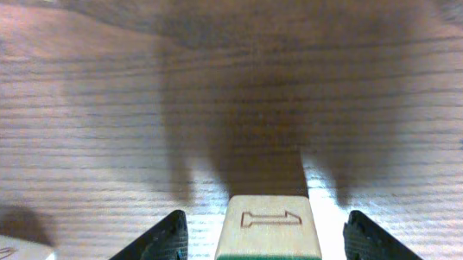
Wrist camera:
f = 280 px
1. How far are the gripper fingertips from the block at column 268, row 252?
2.0 centimeters.
